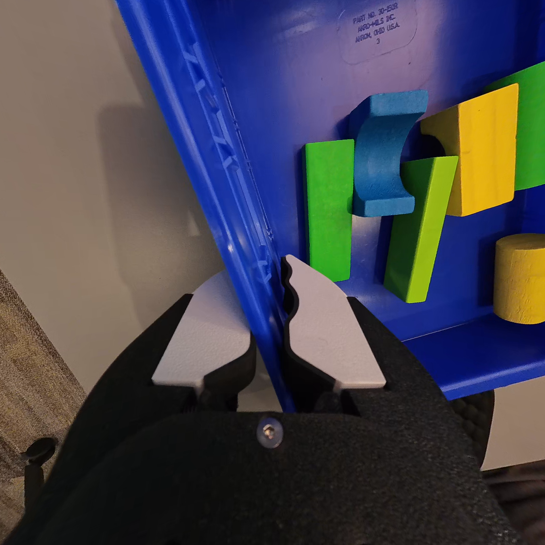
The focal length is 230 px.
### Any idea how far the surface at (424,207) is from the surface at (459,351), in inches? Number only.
4.9

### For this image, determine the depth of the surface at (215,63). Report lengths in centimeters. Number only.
12.8

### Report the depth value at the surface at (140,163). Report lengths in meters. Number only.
0.147

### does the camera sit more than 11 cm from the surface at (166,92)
no

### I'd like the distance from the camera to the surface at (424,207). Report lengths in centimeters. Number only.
13.5

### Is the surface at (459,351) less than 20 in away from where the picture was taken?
yes

